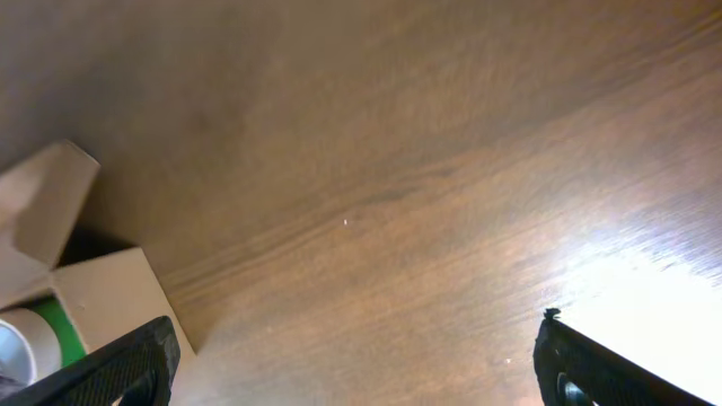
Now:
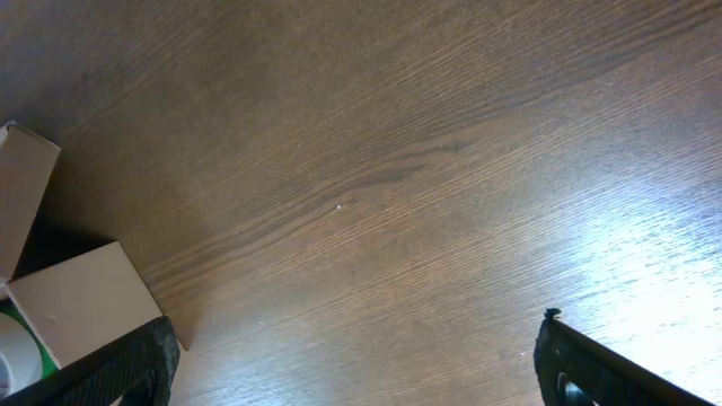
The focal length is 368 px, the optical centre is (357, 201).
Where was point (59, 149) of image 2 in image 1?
[98, 165]
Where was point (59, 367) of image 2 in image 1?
[87, 352]
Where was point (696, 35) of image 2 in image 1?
[636, 87]
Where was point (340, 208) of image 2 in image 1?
[346, 223]
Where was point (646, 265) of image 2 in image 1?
[613, 277]
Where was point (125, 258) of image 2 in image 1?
[146, 263]
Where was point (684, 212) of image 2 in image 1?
[640, 230]
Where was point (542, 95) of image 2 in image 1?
[517, 130]
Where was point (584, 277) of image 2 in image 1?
[560, 288]
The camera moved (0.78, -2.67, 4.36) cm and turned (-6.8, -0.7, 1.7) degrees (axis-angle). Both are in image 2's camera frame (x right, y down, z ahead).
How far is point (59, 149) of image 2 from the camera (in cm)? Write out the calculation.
Same point in image 1: (98, 165)
Lens distortion: small
Corrected for the turn = (98, 165) rotated by (6.8, 0.7, -1.7) degrees = (99, 128)
Shift in x = 99 - 59 = 40 px
Pixels from centre = 99 - 357 = -258 px
Depth = (focal length × move right - pixels from centre × move ahead) / shift = (368 × 0.78 - (-258) × 4.36) / 40 = (287.04 - (-1124.88)) / 40 = 1411.92 / 40 = 35.3 cm
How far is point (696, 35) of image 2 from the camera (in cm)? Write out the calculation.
Same point in image 1: (636, 87)
Lens distortion: small
Corrected for the turn = (636, 87) rotated by (6.8, 0.7, -1.7) degrees = (652, 27)
Shift in x = 652 - 696 = -44 px
Pixels from centre = 652 - 357 = 295 px
Depth = (focal length × move right - pixels from centre × move ahead) / shift = (368 × 0.78 - 295 × 4.36) / (-44) = (287.04 - 1286.2) / (-44) = -999.16 / (-44) = 22.7 cm
